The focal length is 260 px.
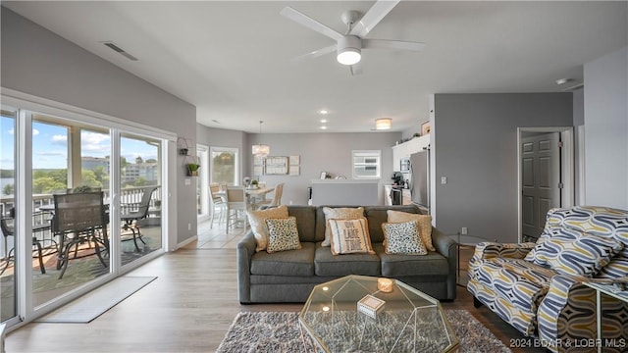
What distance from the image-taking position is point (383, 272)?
2.47 m

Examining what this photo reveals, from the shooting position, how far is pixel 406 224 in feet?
8.88

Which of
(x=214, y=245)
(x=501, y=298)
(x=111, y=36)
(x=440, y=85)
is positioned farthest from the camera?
(x=214, y=245)

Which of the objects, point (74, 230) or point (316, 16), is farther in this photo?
point (74, 230)

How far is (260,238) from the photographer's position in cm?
274

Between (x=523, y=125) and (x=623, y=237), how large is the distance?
283cm

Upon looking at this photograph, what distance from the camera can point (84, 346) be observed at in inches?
77.1

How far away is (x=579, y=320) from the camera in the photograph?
64.2 inches

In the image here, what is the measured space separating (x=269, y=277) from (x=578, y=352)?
88.0 inches

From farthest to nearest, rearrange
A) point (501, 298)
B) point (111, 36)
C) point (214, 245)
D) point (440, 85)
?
point (214, 245) → point (440, 85) → point (111, 36) → point (501, 298)

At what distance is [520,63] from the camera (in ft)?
10.1

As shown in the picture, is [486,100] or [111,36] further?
[486,100]

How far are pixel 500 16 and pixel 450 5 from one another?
19.9 inches

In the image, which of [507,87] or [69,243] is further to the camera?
[507,87]

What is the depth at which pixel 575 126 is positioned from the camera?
4176 millimetres

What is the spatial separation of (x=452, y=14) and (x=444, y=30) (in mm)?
260

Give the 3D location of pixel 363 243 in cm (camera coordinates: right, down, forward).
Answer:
(50, 68, 268)

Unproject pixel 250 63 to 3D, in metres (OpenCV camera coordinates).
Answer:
(-0.72, -1.29, 3.01)

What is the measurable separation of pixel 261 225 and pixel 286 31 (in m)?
1.88

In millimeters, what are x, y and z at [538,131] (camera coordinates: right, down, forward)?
(3567, -710, 4211)

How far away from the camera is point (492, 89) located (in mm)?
4066

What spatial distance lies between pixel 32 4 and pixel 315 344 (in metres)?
3.10

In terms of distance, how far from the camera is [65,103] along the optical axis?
2.49 metres
